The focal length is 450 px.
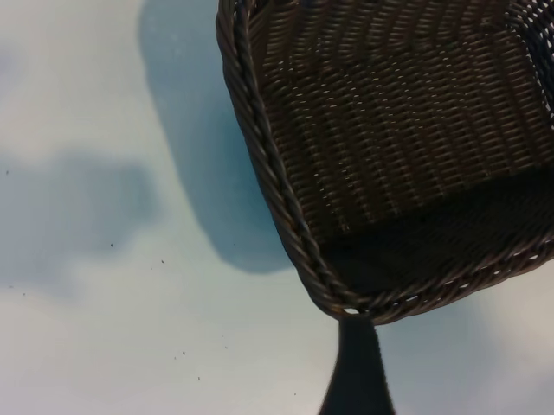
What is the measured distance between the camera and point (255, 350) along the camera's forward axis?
1.093ft

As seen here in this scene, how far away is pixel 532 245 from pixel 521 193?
116 millimetres

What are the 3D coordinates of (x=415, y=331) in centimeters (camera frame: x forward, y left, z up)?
(37.0, -10.9, -11.2)

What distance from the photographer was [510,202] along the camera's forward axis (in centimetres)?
36.8

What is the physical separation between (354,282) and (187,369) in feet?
0.449

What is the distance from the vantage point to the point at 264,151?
0.254 meters

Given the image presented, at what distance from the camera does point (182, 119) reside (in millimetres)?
357

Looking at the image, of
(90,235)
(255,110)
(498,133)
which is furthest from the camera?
(498,133)

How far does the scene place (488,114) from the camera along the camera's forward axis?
416 millimetres

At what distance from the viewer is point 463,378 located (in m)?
0.373

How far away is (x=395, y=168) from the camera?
385 mm

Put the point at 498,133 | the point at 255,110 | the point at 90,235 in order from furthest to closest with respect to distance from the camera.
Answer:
the point at 498,133 → the point at 90,235 → the point at 255,110

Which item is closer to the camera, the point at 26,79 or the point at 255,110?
the point at 255,110

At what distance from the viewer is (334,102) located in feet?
1.259

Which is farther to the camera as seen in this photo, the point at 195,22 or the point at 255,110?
the point at 195,22

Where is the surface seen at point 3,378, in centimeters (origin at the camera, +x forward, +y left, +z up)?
(28.8, 17.9, -11.7)

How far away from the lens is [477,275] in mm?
268

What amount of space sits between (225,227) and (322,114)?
126 mm

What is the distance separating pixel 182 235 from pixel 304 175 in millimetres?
108

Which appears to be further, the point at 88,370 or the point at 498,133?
the point at 498,133

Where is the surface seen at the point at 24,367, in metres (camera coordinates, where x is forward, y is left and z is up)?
(0.293, 0.167, -0.112)

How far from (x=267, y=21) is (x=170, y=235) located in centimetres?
16.7

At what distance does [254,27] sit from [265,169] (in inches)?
3.86
